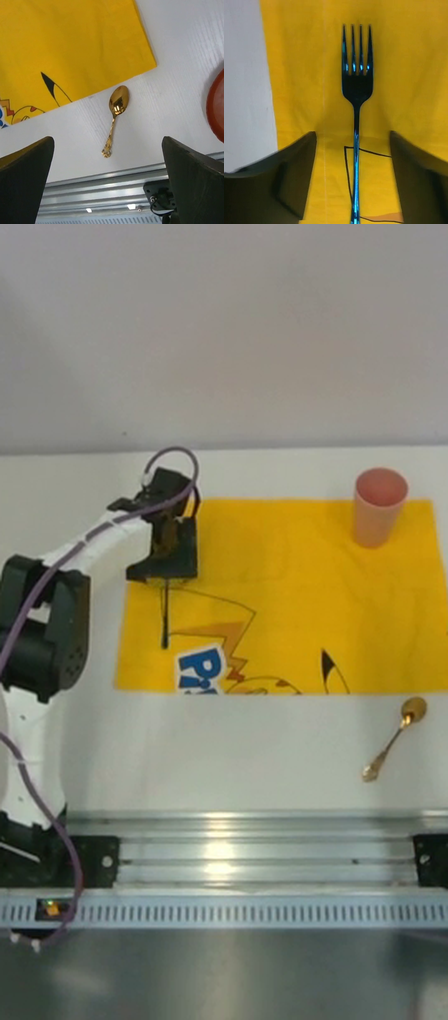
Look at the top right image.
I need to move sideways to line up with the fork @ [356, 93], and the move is 0.3 centimeters right.
